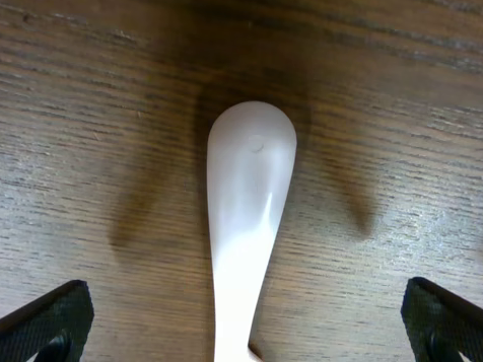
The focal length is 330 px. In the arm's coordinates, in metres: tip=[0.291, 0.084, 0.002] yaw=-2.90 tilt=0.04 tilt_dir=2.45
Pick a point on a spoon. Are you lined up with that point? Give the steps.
Spoon: at (252, 138)
Where the gripper would land: (246, 280)
Error right in the image ≈ 0.000 m
Error up in the image ≈ 0.047 m
Image right, in the arm's axes = (cos(yaw), sin(yaw)) = (cos(-2.90), sin(-2.90)) = (-0.971, -0.239)
Image up, in the arm's axes = (-sin(yaw), cos(yaw)) = (0.239, -0.971)
Move = error right · image right + error up · image up = 0.000 · (-0.971, -0.239) + 0.047 · (0.239, -0.971) = (0.011, -0.046) m
Target = tip + move = (0.291, 0.084) + (0.011, -0.046) = (0.302, 0.038) m
Length of the move = √(0.011² + (-0.046)²) = 0.047 m
Lined up (within 0.02 m)? 0.047 ≥ 0.02, so no
